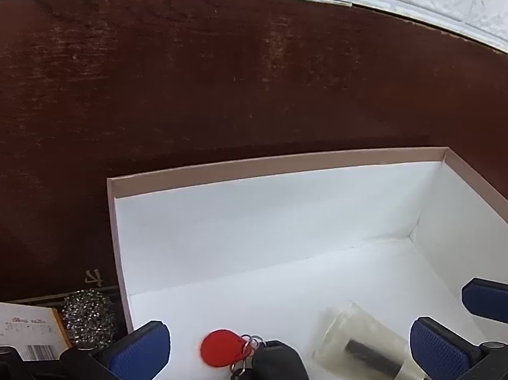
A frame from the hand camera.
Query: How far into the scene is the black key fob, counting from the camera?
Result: about 25.9cm
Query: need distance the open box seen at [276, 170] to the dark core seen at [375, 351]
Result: about 15.7cm
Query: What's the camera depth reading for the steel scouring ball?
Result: about 24.4cm
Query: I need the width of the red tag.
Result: about 4.0cm
